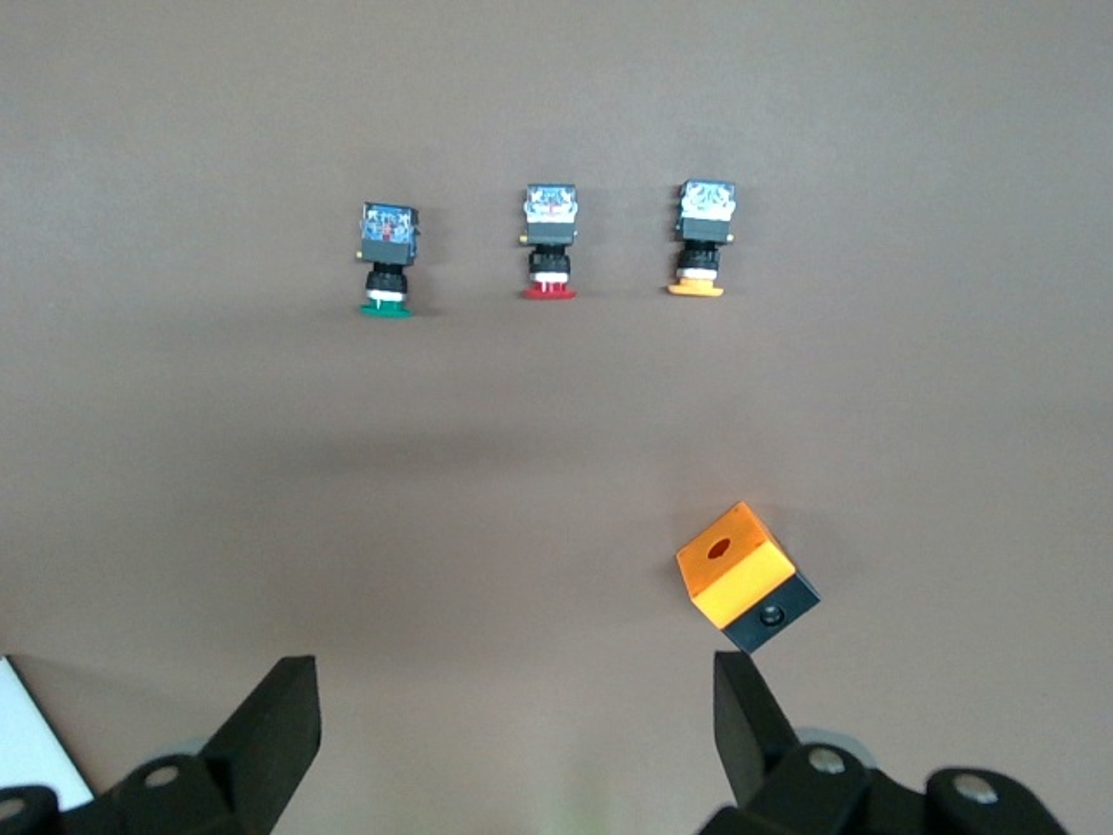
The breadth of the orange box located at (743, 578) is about 7.4 cm.
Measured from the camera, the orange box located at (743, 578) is 48.2 cm away.
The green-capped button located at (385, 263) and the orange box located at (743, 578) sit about 33.9 cm from each other.
